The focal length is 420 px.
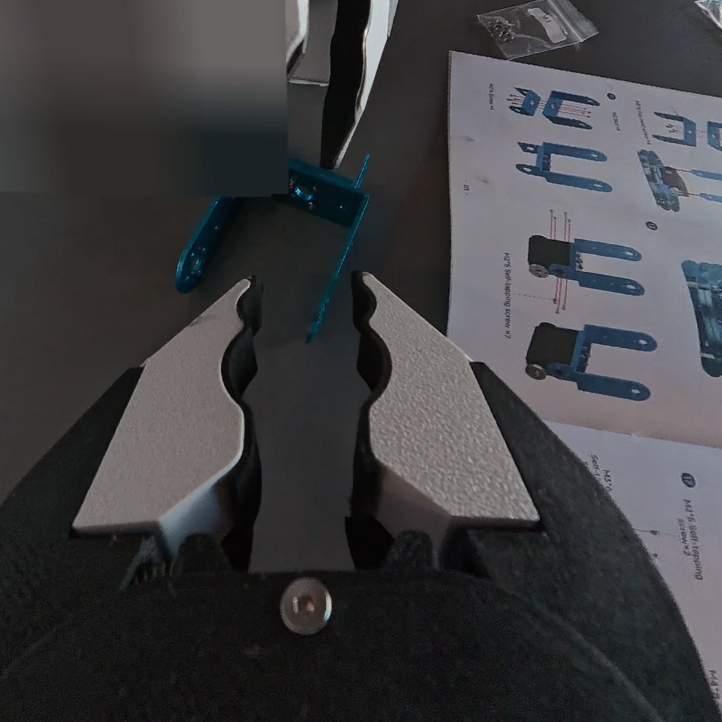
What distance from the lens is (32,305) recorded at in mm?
148

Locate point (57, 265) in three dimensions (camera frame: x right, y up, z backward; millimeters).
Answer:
(-127, 40, -154)

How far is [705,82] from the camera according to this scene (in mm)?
257

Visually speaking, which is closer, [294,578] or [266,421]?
[294,578]

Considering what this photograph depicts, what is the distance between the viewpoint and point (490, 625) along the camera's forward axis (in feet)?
0.18

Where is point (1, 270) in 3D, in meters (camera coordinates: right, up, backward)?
(-0.147, 0.037, -0.149)

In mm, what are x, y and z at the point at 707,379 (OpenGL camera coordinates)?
(134, -4, -184)

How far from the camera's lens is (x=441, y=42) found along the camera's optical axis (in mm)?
231

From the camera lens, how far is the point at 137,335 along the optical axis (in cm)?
15.4

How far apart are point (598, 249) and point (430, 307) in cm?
8.0

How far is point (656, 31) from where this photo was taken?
0.870 ft

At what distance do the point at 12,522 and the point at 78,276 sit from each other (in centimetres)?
12.9

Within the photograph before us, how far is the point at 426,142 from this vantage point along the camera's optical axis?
20.8 centimetres

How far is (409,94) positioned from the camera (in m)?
0.21

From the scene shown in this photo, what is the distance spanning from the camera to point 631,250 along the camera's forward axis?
0.648 ft

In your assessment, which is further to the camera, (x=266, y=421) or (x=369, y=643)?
(x=266, y=421)

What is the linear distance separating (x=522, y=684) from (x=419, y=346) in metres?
0.06

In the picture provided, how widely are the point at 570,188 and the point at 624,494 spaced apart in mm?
137

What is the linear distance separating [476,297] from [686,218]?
4.70 inches

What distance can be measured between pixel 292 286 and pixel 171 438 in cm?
10.9
